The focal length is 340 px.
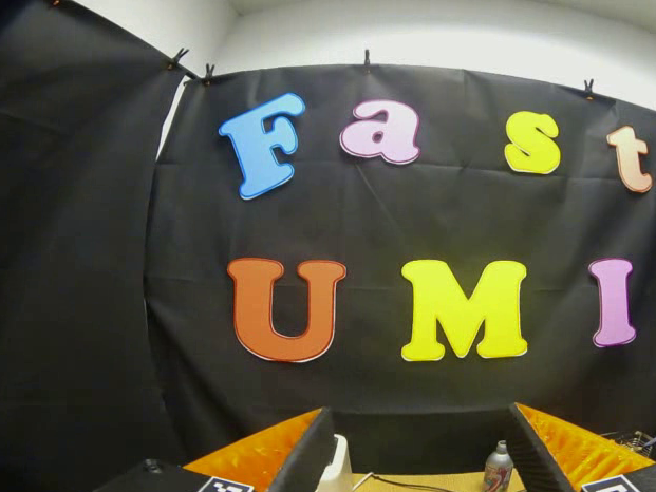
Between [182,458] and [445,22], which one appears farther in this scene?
[445,22]

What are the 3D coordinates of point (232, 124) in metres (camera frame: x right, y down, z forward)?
(-0.318, -0.421, 0.967)

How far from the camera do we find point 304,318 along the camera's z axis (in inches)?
33.43

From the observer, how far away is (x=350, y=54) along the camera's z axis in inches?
41.08

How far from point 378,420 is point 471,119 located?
1046mm

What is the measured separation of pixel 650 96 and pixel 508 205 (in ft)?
3.78

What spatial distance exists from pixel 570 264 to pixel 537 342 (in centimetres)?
27.8

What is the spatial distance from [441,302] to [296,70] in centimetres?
95.3

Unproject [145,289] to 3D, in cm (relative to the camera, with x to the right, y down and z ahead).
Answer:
(-55.0, 12.9, 88.7)

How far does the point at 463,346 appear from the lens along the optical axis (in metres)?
0.80

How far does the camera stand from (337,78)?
3.228 feet

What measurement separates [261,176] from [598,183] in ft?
3.40

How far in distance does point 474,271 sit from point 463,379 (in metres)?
0.34

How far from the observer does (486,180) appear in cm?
88.1

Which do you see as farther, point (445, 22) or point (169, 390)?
point (445, 22)

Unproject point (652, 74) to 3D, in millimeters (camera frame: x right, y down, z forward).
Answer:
(1530, -1101, 903)

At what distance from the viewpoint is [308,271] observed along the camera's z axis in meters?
0.87

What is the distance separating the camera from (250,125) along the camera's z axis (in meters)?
0.96

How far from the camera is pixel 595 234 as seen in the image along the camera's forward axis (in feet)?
2.54

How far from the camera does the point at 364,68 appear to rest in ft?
3.24
